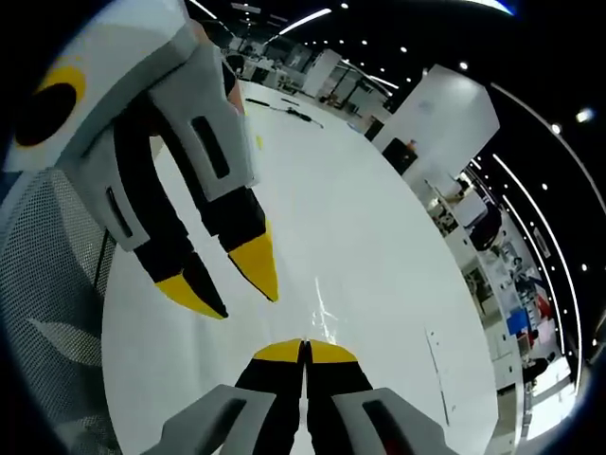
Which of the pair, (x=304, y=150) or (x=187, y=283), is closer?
(x=187, y=283)

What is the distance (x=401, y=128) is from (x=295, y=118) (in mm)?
2174

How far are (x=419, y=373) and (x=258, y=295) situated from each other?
1.183 feet

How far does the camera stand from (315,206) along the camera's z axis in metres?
0.441

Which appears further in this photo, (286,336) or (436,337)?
(436,337)

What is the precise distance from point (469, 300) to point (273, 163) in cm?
97.1

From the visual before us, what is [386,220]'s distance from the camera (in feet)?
1.962

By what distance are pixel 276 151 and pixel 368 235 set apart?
34.3 cm

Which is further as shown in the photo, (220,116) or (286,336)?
(286,336)

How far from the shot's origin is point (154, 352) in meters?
0.145

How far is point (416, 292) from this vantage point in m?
0.445

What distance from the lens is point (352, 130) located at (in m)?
1.376

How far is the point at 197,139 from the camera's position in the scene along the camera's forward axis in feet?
0.212

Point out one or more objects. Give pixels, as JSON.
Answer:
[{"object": "clear zip bag", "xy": [325, 318]}]

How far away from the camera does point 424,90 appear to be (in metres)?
1.812

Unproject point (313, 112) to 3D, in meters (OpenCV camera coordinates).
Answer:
(0.067, -0.886, 1.155)

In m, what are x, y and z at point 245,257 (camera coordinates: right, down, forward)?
(-0.030, 0.008, 0.100)

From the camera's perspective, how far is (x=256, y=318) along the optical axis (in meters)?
0.233
